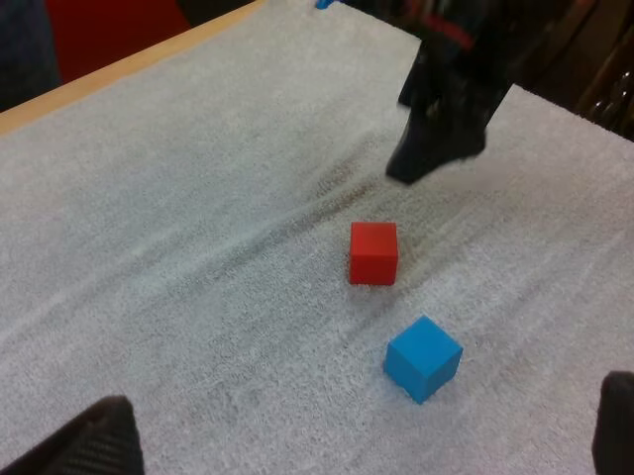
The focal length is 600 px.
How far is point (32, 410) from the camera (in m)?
0.46
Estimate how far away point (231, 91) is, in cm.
79.1
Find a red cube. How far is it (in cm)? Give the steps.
Pixel: (373, 252)
Edges: (373, 222), (373, 285)
Size in the image = 285 - 222 = 63 px
True size: about 5.8 cm
Depth = focal length * true size / size in the image = 600 * 5.8 / 63 = 55.2 cm
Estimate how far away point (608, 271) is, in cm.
57.6
